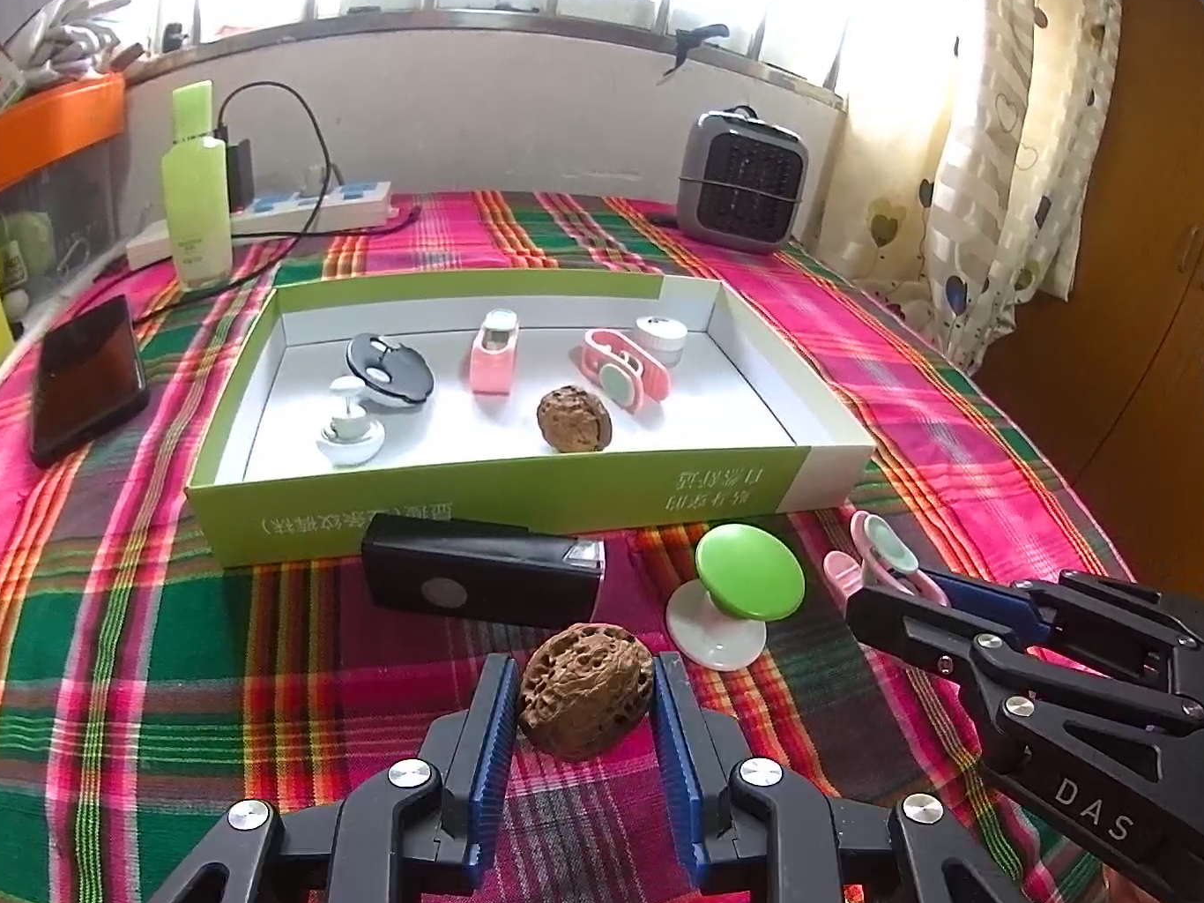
- To get to the walnut @ (589,685), what vertical direction in the photo does the green box @ (746,375) need to move in?
Options: down | up
- down
- in the photo, does the walnut @ (589,685) have to go down or up to get to the green bottle @ (192,167)?
Options: up | down
- up
- Is the width of the walnut @ (589,685) larger than 0.07 m?
Options: No | Yes
- No
- To end up at the walnut @ (589,685), should the green bottle @ (192,167) be nudged left or right?
Options: left | right
- right
- quick one: does the green bottle @ (192,167) move right or left to get to the green box @ (746,375)?
Options: right | left
- right
- How does the green bottle @ (192,167) compare with the walnut @ (589,685) in distance from the camera? Answer closer or farther.
Options: farther | closer
- farther
